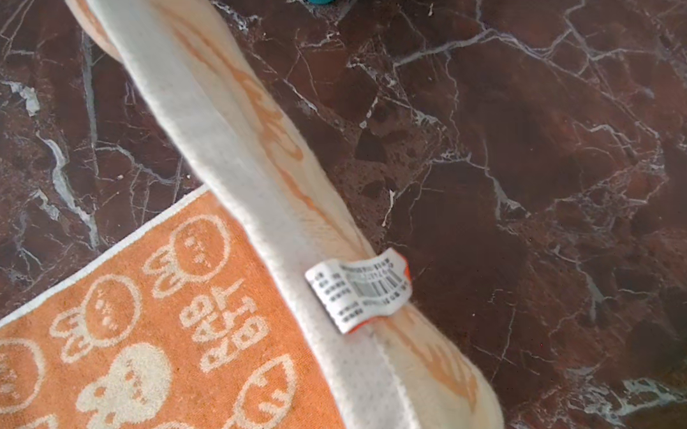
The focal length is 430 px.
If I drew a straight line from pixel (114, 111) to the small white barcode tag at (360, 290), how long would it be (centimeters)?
38 cm
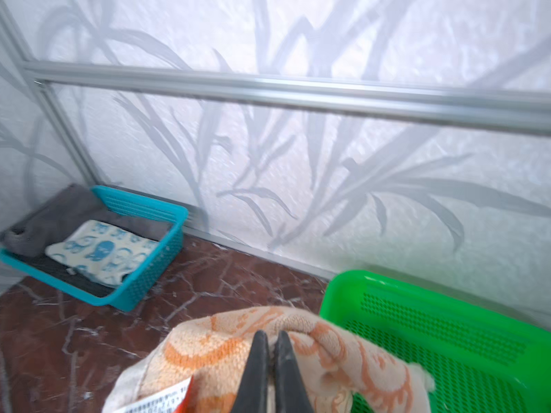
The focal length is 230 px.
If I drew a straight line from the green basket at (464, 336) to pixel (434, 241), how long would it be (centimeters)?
16 cm
